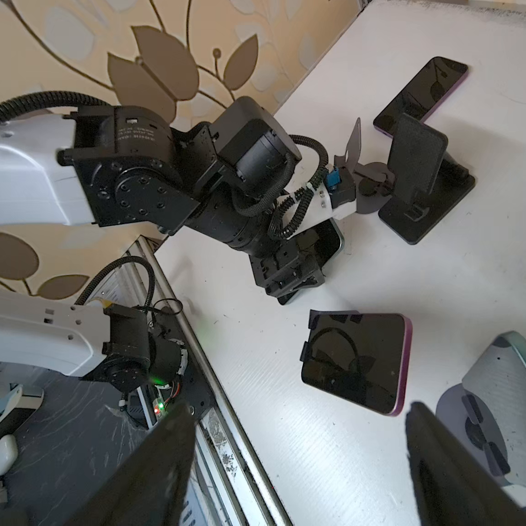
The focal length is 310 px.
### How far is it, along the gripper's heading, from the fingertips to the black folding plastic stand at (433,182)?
roughly 27.2 cm

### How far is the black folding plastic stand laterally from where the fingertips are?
right: 14.9 cm

